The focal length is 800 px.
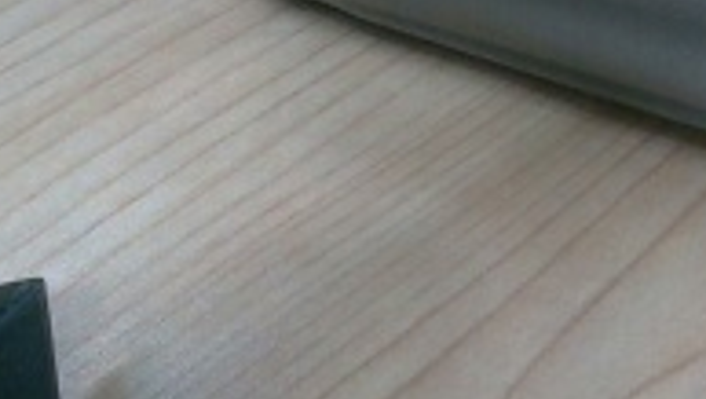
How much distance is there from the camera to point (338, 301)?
10.5cm

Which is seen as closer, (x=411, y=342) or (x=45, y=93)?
(x=411, y=342)

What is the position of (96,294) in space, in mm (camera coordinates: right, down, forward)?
(-34, 13, 106)

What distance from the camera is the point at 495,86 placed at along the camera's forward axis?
0.406 feet

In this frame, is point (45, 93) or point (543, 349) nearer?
point (543, 349)

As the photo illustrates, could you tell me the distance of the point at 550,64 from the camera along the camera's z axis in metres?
0.12

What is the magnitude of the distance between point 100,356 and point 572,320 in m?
0.06

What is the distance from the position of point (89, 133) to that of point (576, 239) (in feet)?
0.24

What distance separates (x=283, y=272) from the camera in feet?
0.35

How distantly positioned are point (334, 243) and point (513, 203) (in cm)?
2.6

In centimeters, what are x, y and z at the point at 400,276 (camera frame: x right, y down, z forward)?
(0.6, 1.1, 10.7)

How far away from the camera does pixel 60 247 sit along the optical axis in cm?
11.0

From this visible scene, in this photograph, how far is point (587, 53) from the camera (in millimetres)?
110

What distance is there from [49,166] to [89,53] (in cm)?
2.1

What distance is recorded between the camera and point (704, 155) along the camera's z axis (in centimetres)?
11.7

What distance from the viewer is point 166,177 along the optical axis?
11.6 cm

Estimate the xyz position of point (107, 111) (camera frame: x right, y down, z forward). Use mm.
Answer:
(-37, -13, 122)

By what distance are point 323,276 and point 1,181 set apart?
49mm

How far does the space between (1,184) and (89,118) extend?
0.02 metres

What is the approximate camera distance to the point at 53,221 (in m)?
0.11
